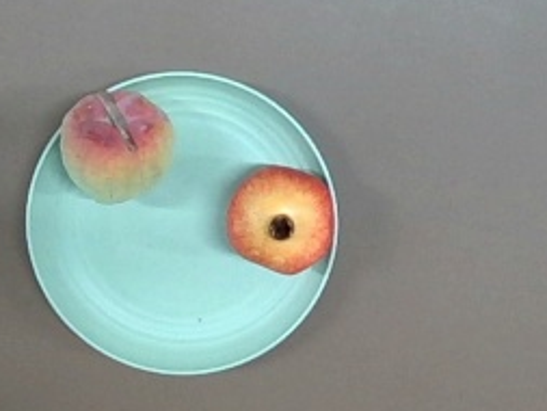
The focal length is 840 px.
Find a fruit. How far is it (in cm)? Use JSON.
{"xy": [284, 206], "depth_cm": 56.7}
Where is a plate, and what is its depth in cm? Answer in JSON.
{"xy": [143, 277], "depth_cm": 62.5}
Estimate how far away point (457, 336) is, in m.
0.650
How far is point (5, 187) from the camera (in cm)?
61.9
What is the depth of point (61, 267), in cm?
61.1
